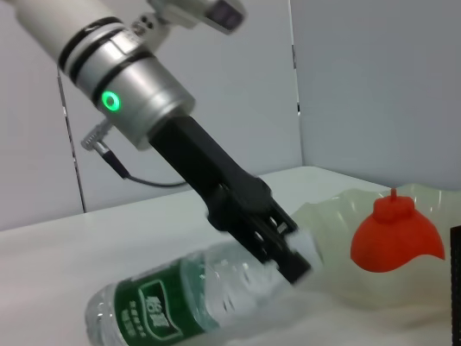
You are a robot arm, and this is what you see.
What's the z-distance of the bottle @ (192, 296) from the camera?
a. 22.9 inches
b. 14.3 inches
b.
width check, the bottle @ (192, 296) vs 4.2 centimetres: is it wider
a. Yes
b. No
a.
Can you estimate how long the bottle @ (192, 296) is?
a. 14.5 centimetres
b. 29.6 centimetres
a.
